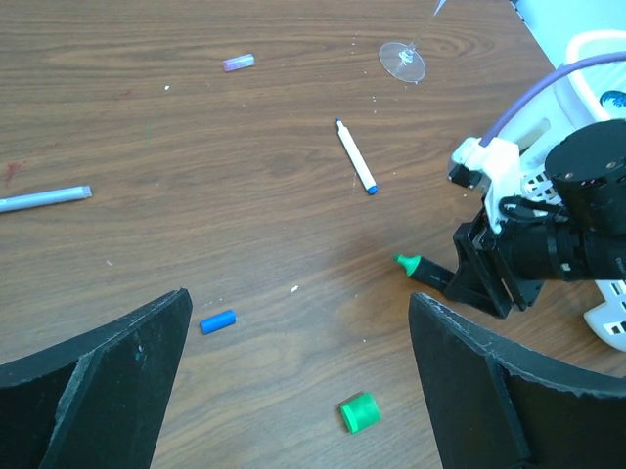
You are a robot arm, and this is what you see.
What left-right shift would put the TCP in line with the small green plastic cap at <362, 412>? Answer in inches. Leave out the unit. Count right as positive. -> +1.9
Does the white pen at <346, 139> appear on the right-hand side relative to the gripper? Answer yes or no. -> Yes
Distance of the blue cap at <227, 318> from the gripper fingertips? Answer in inches. Leave out the unit. -> 8.5
Estimate how far from the lens the small green plastic cap at <362, 412> is. Answer in inches. Leave out the unit. -> 13.6
how far do I still have to push forward to be even with the white pen at <346, 139>
Answer in inches. Leave out the unit. -> 13.0
